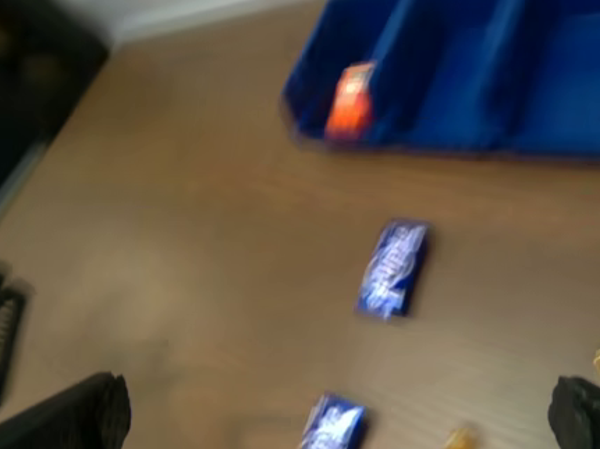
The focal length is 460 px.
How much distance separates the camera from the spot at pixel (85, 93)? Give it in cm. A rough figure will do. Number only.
96
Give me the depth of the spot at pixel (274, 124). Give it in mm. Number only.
563
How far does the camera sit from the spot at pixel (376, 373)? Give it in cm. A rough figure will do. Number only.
34
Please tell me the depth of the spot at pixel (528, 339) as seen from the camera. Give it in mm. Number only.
293
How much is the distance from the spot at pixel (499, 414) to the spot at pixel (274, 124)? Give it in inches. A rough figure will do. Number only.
16
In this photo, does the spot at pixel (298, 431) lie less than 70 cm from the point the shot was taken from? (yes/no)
Yes.
